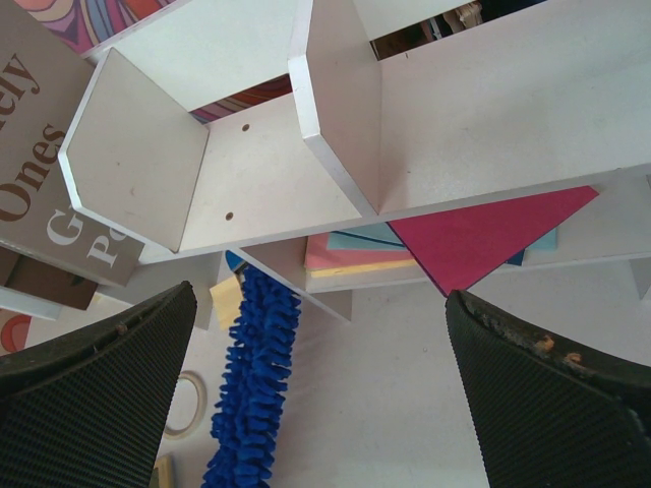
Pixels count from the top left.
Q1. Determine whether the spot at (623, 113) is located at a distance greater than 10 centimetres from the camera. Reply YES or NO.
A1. YES

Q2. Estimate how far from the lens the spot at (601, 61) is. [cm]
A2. 24.2 centimetres

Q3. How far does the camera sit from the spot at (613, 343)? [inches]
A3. 15.3 inches

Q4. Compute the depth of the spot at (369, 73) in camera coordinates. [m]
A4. 0.291 metres

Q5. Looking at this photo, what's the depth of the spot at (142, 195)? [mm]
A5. 331 millimetres

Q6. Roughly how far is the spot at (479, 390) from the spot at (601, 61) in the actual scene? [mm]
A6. 233 millimetres

